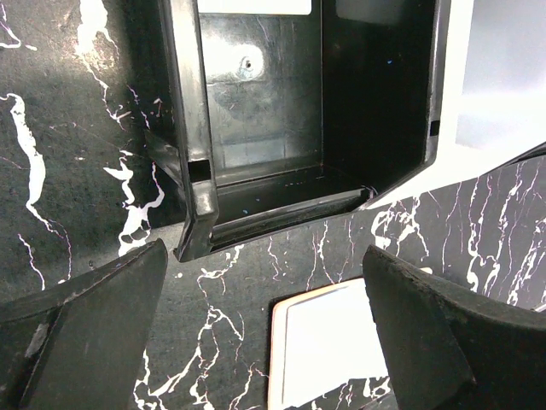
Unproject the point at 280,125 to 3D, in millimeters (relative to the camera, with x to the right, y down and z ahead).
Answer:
(8, -49, 201)

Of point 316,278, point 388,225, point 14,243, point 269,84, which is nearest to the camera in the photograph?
point 14,243

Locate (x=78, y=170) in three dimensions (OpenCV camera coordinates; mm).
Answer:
(-91, -18, 160)

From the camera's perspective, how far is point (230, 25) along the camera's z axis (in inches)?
6.75

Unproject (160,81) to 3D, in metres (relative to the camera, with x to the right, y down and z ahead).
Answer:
(-0.052, -0.062, 0.165)

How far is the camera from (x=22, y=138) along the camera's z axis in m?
0.15

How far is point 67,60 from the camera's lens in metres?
0.15

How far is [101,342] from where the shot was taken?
0.303ft

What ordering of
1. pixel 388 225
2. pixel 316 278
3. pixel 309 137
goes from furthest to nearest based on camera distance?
pixel 388 225, pixel 316 278, pixel 309 137

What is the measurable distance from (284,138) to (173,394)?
0.18 metres

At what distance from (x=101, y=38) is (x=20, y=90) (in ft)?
0.14

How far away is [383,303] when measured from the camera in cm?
12.1

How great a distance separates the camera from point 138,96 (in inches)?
6.42

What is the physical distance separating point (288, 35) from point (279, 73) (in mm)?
21

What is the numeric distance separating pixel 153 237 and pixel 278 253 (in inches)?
3.37

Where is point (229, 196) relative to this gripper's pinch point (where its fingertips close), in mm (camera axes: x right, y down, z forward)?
(-18, -24, 30)

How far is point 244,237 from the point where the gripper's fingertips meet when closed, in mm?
20

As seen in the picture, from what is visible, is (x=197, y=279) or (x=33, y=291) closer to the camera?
(x=33, y=291)

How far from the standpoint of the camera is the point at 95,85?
0.15 meters

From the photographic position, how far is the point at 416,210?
0.29 metres

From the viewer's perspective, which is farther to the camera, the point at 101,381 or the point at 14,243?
the point at 14,243

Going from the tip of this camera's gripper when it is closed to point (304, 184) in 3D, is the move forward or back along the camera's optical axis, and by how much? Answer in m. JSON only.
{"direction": "forward", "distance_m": 0.044}

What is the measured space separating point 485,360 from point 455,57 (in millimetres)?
134

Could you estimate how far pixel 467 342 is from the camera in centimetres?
7.0

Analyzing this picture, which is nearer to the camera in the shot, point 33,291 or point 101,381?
point 101,381

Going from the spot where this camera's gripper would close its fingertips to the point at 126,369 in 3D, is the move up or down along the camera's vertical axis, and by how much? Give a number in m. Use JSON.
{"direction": "down", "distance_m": 0.034}

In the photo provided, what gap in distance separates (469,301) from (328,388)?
0.787 feet
